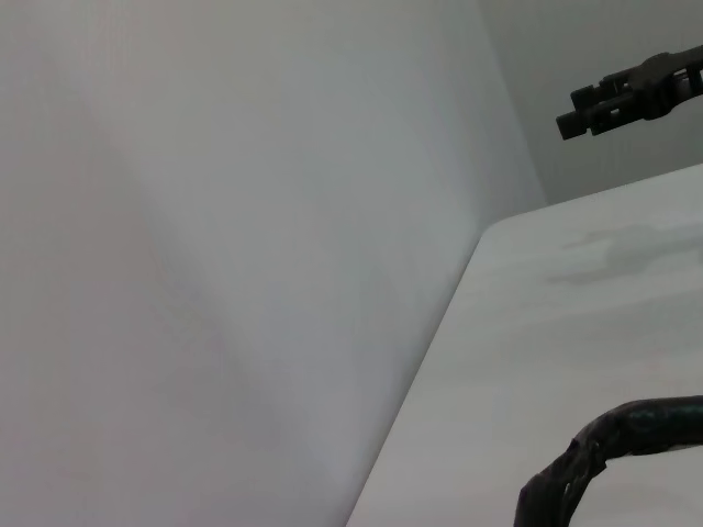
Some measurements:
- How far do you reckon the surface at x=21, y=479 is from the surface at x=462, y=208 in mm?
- Approximately 476 millimetres.
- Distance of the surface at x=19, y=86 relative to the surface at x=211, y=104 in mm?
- approx 105 millimetres
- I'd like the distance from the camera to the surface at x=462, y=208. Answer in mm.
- 637 millimetres, roughly.
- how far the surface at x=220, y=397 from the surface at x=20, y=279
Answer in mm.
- Estimated: 110 millimetres.
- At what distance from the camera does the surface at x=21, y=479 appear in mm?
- Close to 239 millimetres.
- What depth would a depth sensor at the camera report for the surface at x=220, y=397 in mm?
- It's about 323 millimetres away.
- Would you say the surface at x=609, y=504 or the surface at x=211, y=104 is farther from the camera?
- Probably the surface at x=211, y=104.
